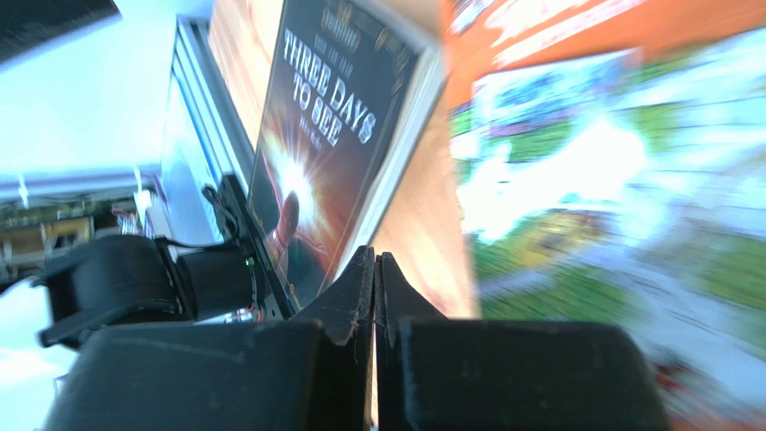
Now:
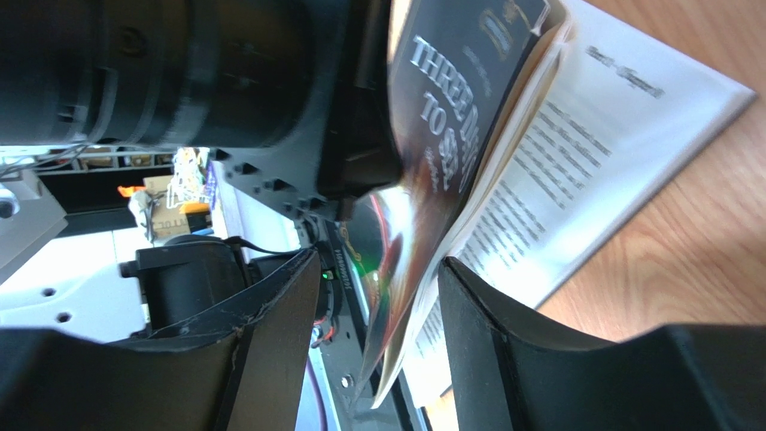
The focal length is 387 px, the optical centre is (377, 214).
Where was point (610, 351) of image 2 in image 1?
on the gripper
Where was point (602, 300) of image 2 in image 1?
[418, 173]
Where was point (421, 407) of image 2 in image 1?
hidden
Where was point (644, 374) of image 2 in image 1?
on the gripper
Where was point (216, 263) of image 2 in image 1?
[141, 252]
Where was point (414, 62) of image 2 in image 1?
[284, 53]
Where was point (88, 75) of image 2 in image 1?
moved
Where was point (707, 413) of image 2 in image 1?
on the gripper
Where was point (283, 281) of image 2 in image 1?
on the gripper
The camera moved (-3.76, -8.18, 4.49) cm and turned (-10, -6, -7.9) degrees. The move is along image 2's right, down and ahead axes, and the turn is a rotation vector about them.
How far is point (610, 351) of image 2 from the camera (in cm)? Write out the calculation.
Same point in image 1: it moves with the camera, so can't triangulate
Estimated depth: about 4.1 cm
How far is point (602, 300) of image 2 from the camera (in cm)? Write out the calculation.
Same point in image 1: (418, 173)
Lens distortion: small
Corrected for the turn = (418, 173) rotated by (10, 6, 7.9) degrees = (472, 111)
Disparity in y = 111 - 300 = -189 px
Pixels from centre = 111 - 214 = -103 px
Depth = (focal length * move down - pixels from centre * move ahead) / disparity = (387 * (-8.18) - (-103) * 4.49) / (-189) = (-3165.66 - (-462.47)) / (-189) = -2703.19 / (-189) = 14.3 cm
